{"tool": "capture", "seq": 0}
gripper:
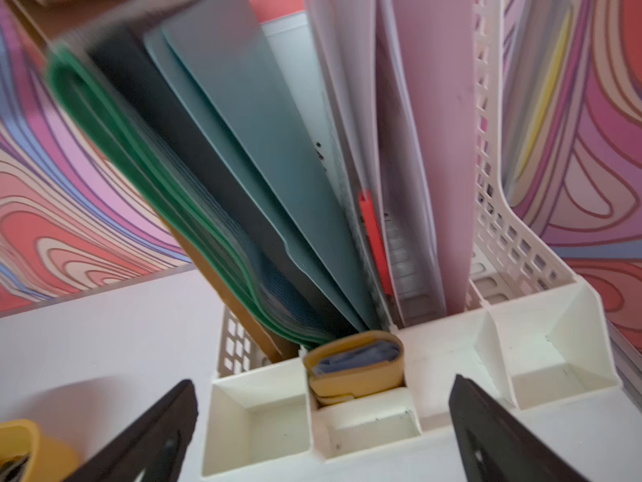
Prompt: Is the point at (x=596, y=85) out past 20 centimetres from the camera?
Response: Yes

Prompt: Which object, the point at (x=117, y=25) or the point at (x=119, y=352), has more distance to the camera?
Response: The point at (x=119, y=352)

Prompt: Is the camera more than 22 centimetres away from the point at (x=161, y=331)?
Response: Yes

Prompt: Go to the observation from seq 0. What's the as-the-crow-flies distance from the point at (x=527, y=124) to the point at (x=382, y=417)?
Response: 35.4 centimetres

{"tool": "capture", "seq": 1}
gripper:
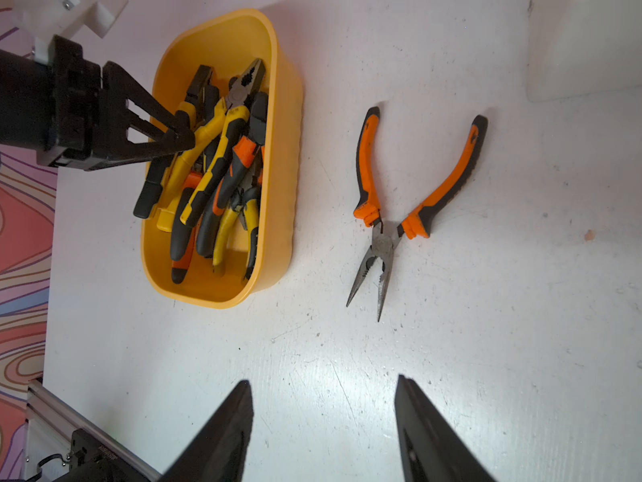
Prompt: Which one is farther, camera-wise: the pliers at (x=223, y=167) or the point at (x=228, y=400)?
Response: The pliers at (x=223, y=167)

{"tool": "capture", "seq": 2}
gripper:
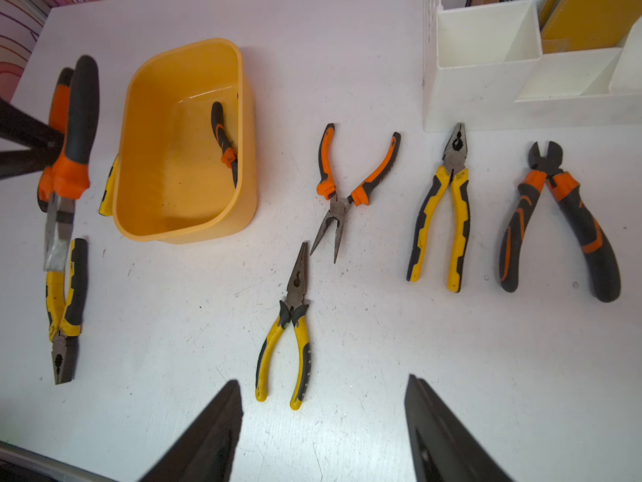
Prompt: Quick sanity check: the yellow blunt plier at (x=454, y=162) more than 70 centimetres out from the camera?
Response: No

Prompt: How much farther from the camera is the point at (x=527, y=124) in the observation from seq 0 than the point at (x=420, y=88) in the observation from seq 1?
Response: 8.9 centimetres

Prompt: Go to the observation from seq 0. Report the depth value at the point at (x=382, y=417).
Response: 24.7 centimetres

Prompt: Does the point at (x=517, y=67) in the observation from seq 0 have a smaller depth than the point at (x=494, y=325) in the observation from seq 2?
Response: No

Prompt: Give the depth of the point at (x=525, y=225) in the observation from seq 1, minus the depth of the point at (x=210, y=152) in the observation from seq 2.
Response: -20.6 centimetres

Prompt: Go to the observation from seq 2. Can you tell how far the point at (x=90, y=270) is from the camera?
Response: 39.2 centimetres

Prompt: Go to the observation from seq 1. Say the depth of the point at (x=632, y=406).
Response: 16.1 centimetres

